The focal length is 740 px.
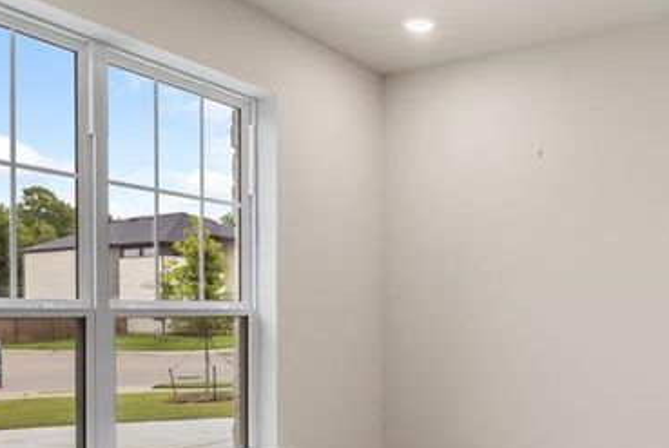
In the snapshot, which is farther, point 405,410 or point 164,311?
point 405,410

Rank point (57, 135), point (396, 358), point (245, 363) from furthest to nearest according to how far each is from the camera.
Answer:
point (396, 358), point (245, 363), point (57, 135)

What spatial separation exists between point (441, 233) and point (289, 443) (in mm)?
1429

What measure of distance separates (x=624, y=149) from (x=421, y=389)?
66.3 inches

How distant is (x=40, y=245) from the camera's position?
2743 millimetres

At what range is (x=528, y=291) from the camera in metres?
3.78

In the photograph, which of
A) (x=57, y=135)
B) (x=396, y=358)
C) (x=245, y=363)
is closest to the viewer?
(x=57, y=135)

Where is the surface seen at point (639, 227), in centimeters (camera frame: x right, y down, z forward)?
(149, 2, 349)

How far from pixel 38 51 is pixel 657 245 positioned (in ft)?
8.99

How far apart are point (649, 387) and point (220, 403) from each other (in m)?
2.07

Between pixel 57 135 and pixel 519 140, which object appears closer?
pixel 57 135

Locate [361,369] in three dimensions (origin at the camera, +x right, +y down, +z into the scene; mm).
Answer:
(162, 818, 4070)

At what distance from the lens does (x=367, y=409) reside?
160 inches

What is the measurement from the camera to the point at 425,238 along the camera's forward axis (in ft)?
13.7

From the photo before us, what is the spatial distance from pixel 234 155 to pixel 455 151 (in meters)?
1.23

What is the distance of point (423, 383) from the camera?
408 centimetres

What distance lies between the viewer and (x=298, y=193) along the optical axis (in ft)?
12.3

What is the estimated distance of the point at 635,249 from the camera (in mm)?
3485

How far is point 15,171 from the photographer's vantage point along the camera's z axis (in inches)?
105

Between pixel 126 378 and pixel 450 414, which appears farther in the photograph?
pixel 450 414

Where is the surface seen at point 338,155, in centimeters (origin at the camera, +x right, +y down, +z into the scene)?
(4, -35, 402)

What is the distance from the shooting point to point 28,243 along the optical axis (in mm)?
2696

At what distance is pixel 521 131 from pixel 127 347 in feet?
7.36
